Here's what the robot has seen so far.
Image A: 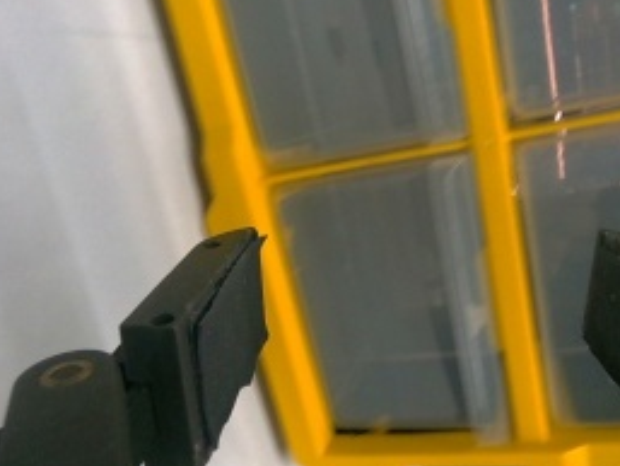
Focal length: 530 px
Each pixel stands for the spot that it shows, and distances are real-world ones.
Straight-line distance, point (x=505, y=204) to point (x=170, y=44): 143 mm.
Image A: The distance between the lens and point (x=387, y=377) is 213 mm.
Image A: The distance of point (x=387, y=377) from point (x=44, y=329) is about 125 mm.
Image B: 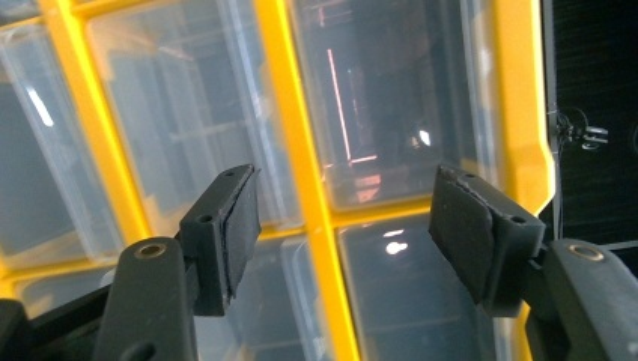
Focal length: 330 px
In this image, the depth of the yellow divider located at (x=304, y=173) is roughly 156 mm.
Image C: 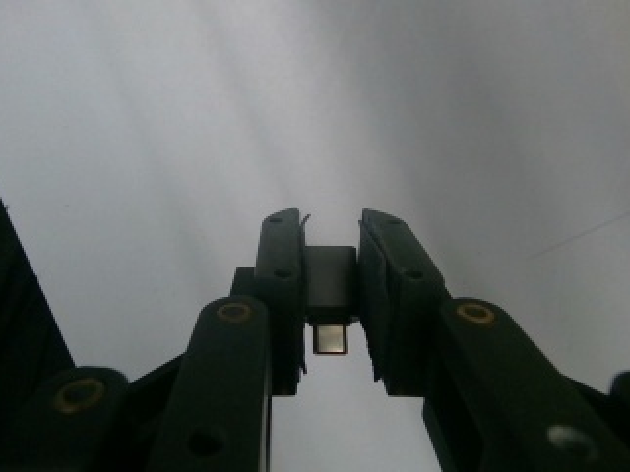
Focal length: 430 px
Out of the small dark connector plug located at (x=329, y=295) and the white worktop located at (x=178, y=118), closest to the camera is the small dark connector plug.
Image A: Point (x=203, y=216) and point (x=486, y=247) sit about 113 mm from each other.
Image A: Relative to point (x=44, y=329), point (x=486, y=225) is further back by 27 mm.
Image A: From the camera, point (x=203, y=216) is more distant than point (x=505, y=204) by 45 mm.
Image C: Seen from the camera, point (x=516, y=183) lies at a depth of 192 mm.
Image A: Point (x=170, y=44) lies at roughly 217 mm from the camera.
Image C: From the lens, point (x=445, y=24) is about 192 mm away.
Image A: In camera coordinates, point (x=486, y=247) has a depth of 181 mm.
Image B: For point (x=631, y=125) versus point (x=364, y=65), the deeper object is point (x=631, y=125).
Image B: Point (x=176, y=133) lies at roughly 161 mm from the camera.
